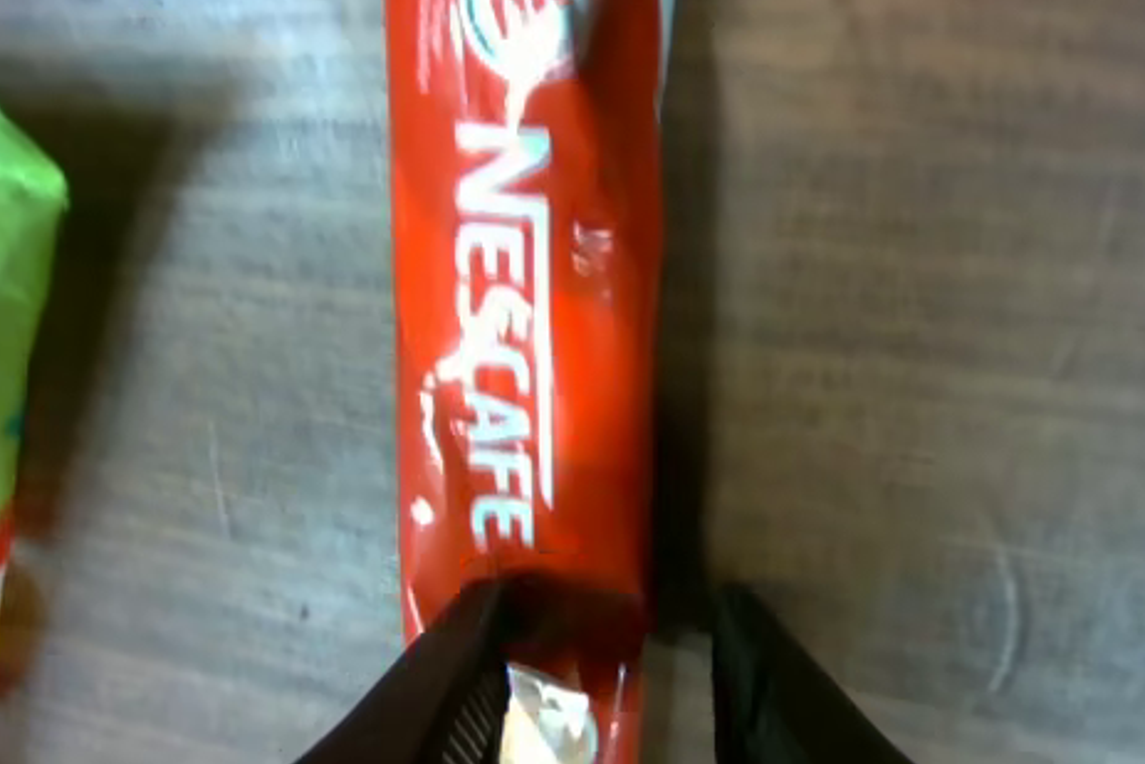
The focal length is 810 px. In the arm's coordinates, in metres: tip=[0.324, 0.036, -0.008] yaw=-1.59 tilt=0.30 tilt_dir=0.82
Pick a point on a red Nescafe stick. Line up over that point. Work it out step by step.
Red Nescafe stick: pixel (532, 253)
Going straight down, the gripper lands at: (608, 618)
Offset right in the image ≈ -0.006 m
Offset up in the image ≈ 0.045 m
Image right, in the arm's axes = (cos(yaw), sin(yaw)) = (cos(-1.59), sin(-1.59)) = (-0.019, -1.000)
Image up, in the arm's axes = (-sin(yaw), cos(yaw)) = (1.000, -0.019)
Move = offset right × image right + offset up × image up = -0.006 × (-0.019, -1.000) + 0.045 × (1.000, -0.019) = (0.045, 0.005) m
Target = tip + move = (0.324, 0.036) + (0.045, 0.005) = (0.369, 0.041) m
Length of the move = √(0.045² + 0.005²) = 0.045 m
Lined up to begin with (within 0.02 m)? 0.045 ≥ 0.02, so no
